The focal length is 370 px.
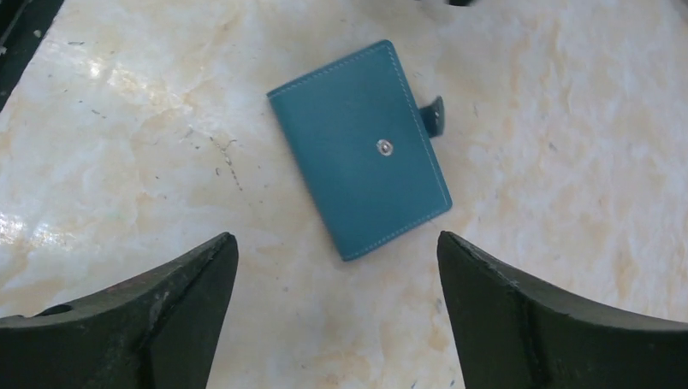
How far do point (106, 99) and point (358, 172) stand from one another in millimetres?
129

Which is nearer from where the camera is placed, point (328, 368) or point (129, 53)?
point (129, 53)

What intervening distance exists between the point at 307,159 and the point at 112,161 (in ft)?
0.313

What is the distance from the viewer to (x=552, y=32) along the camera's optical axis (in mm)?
283

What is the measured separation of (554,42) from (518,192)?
0.121 meters

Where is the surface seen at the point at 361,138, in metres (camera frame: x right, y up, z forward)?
(0.010, 0.030, 0.201)

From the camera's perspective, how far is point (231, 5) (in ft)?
0.643

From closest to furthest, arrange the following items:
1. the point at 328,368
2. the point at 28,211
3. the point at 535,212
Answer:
the point at 28,211 → the point at 328,368 → the point at 535,212

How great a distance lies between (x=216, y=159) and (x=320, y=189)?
58 millimetres

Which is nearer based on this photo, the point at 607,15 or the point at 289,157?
the point at 289,157

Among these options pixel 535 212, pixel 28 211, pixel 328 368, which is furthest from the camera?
pixel 535 212

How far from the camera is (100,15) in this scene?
0.174m

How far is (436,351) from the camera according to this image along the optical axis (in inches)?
10.27

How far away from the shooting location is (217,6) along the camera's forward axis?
193 mm

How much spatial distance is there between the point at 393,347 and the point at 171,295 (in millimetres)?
191

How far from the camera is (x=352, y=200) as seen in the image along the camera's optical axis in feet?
0.677

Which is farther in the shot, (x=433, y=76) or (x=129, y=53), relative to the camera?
(x=433, y=76)

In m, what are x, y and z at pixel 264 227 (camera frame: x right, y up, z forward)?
(-0.045, -0.019, 0.210)

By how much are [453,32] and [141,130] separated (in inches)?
7.95

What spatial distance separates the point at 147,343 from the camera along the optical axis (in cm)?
7.9

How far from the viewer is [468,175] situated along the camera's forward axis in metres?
0.261

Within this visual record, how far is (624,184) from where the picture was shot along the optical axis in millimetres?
327

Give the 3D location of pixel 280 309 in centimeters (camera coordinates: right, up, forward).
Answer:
(-3.7, -6.7, 21.7)
